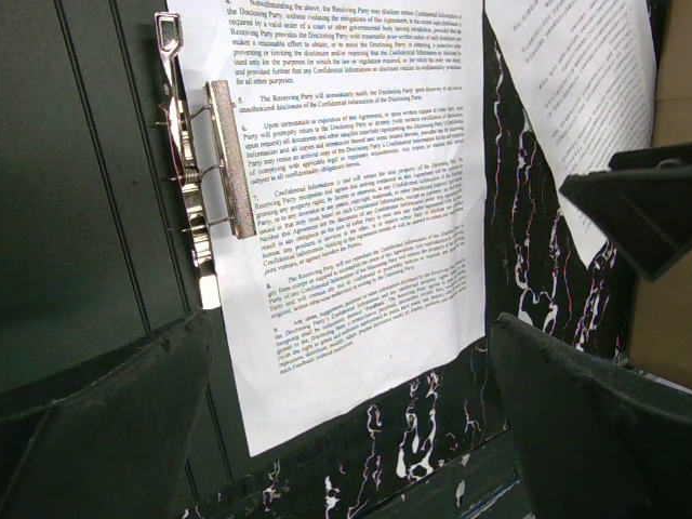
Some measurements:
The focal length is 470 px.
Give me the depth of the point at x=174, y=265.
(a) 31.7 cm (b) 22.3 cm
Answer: b
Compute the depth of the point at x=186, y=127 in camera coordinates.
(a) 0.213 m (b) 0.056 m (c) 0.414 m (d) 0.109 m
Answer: a
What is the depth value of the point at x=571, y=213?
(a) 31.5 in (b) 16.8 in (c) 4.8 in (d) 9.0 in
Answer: b
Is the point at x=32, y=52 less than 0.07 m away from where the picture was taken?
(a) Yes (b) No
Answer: b
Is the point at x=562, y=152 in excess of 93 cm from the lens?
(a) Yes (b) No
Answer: b
